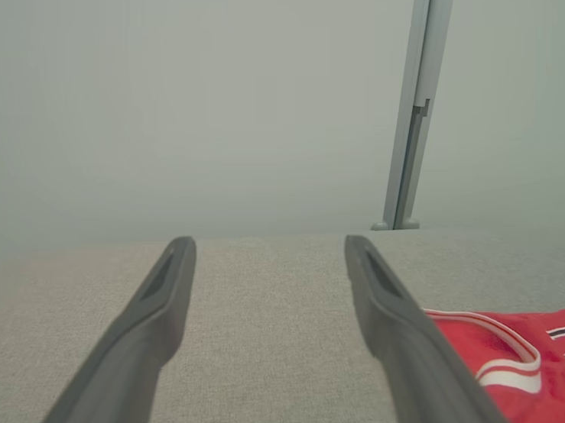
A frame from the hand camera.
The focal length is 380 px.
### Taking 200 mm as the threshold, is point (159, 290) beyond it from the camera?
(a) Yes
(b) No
(b) No

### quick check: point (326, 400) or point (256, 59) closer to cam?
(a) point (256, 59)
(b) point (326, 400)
(b) point (326, 400)

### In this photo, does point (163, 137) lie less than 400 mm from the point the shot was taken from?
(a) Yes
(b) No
(b) No

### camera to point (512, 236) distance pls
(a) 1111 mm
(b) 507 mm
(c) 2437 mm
(b) 507 mm

